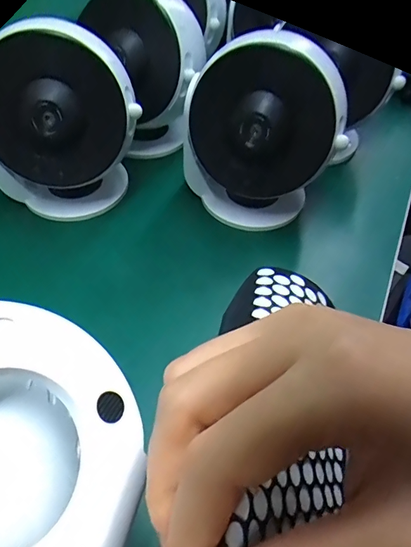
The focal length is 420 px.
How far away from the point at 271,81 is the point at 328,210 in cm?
23.9

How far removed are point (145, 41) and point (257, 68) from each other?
0.114 m

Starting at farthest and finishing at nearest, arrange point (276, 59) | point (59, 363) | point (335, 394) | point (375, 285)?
1. point (375, 285)
2. point (276, 59)
3. point (59, 363)
4. point (335, 394)

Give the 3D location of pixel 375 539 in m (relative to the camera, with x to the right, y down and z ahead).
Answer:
(0.039, 0.061, 0.096)

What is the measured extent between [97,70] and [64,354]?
209 mm

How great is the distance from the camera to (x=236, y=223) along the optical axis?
1.081ft

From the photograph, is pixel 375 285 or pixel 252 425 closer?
pixel 252 425

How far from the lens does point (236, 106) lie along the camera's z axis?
270 mm

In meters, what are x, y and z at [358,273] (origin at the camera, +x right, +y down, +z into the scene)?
(0.192, 0.000, 0.525)

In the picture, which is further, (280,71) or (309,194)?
(309,194)

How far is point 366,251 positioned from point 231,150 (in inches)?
10.46

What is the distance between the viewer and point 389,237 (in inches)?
17.44

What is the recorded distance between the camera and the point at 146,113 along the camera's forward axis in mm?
352

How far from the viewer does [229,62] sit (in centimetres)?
26.0

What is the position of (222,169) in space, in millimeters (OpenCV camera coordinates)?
(12, -74, 298)

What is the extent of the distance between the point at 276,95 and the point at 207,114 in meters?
0.047

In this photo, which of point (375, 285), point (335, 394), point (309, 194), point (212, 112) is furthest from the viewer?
point (375, 285)

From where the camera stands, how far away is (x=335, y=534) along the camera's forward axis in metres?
0.099

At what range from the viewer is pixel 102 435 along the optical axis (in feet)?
0.426

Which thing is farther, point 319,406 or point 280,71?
point 280,71

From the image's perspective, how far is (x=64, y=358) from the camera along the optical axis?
0.425ft

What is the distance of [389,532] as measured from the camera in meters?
0.096

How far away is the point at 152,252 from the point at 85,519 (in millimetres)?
259
